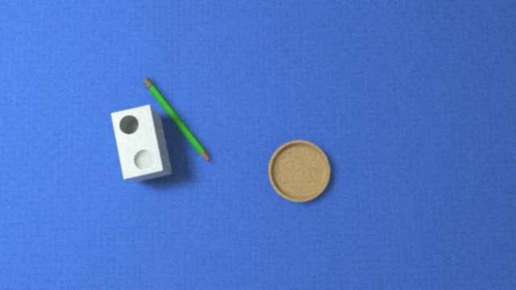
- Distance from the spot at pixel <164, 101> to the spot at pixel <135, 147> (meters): 0.084
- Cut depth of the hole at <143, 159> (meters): 0.006
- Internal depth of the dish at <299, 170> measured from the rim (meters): 0.009
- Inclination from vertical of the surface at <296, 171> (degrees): 90
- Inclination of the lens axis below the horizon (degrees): 83
